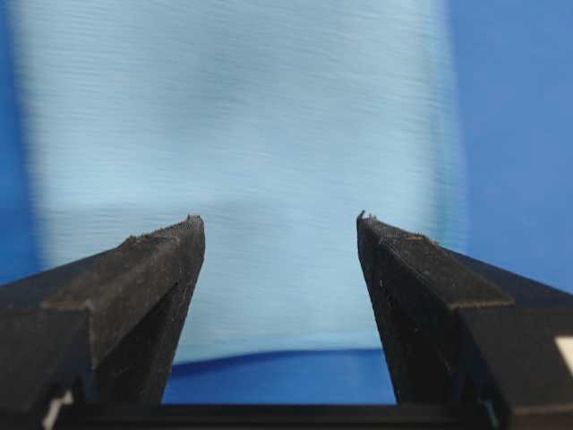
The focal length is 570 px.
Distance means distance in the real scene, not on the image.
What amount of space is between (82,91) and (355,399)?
0.14 metres

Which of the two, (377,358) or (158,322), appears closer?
(158,322)

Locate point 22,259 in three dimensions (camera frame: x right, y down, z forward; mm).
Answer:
(-85, 16, 189)

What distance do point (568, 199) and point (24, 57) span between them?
19.9 centimetres

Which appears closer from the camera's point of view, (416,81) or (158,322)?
(158,322)

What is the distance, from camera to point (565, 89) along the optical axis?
21.0cm

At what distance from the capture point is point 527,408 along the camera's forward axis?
0.07m

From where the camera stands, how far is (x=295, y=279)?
19.8cm

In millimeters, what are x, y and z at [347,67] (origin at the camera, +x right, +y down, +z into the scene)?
(26, -51, 204)

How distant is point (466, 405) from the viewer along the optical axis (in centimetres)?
8.7

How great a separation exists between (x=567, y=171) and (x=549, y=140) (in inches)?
0.52

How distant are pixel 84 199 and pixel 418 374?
124 mm

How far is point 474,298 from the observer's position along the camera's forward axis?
0.319ft

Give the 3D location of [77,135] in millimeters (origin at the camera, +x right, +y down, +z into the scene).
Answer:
(-68, -26, 194)

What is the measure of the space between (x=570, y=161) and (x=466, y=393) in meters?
0.15

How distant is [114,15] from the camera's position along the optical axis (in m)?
0.20

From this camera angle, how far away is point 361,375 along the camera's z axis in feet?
0.66

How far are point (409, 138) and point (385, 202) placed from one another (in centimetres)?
2.5

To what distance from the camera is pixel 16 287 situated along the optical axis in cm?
10.2

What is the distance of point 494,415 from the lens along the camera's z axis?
77 millimetres

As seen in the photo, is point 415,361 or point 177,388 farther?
point 177,388
